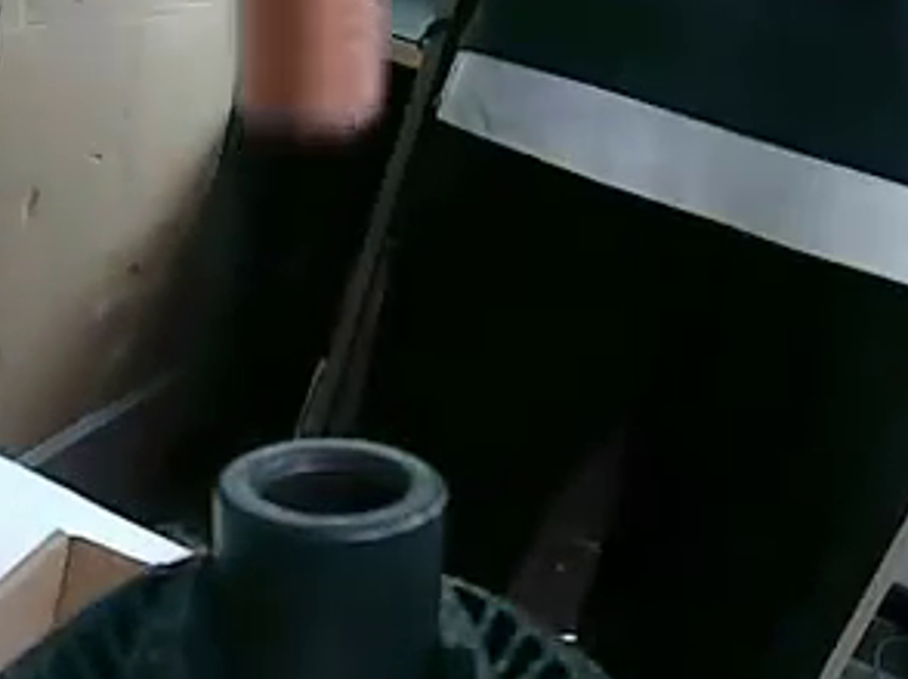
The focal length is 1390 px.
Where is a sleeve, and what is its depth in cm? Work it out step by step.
Location: (335, 662)
Endpoints: (208, 670), (440, 675)
Size in pixels = √((440 - 208)² + (675 - 670)²) = 232 px
Actual size ≈ 2.2 cm
Depth = focal length × actual size / size in pixels = 1390 × 2.2 / 232 = 13.2 cm
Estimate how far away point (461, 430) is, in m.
1.017
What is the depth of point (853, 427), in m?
0.928
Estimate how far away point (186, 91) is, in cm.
148.4
